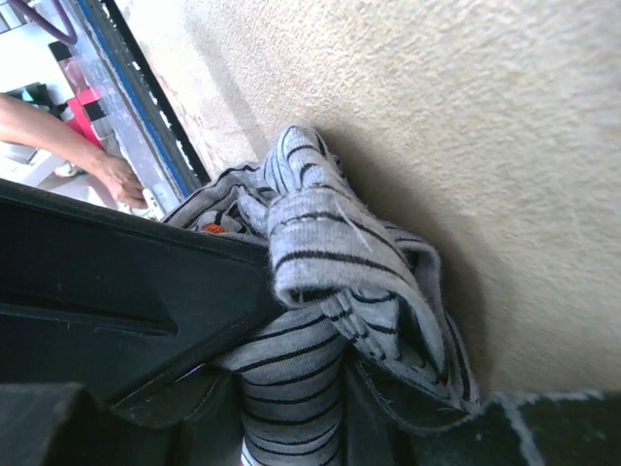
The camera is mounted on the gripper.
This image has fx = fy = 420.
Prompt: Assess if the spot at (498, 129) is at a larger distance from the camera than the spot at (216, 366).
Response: Nope

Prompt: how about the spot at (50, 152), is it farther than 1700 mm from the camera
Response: Nope

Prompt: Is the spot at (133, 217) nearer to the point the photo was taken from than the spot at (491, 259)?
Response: Nope

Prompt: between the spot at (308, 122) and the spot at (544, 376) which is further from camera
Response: The spot at (308, 122)

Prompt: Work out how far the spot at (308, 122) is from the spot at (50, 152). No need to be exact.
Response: 1028 mm

